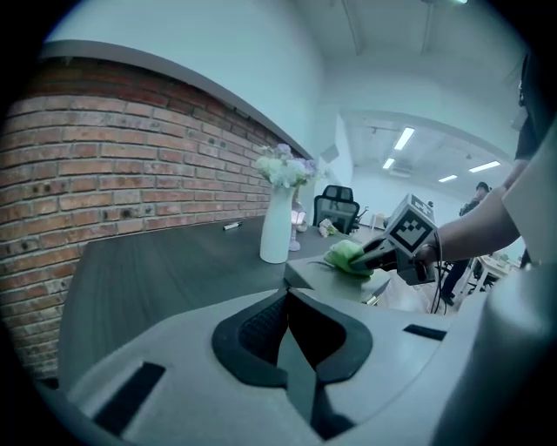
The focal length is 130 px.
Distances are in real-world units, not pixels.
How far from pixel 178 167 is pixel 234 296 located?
602mm

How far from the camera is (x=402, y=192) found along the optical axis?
159.44 inches

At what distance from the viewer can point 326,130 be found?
127.9 centimetres

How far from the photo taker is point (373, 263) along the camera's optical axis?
23.0cm

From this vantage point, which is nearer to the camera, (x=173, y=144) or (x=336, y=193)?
(x=173, y=144)

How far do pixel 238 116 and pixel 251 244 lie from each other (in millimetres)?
765

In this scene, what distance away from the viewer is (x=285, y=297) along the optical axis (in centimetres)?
9.5

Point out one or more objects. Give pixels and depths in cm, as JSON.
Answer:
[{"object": "box", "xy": [324, 276], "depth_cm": 28.2}]

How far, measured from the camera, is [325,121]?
4.161 feet

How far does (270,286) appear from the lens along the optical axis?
0.30 m

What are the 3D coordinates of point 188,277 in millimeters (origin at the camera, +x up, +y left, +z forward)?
(-128, 224, 263)

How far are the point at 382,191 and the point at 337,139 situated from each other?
4.55 meters

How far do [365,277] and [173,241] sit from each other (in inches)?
24.72

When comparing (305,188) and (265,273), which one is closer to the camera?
(265,273)

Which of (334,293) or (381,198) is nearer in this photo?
(334,293)

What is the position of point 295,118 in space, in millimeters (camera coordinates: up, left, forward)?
(884, -108, 924)

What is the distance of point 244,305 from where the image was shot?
0.264 feet

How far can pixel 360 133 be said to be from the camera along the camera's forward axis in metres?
2.86
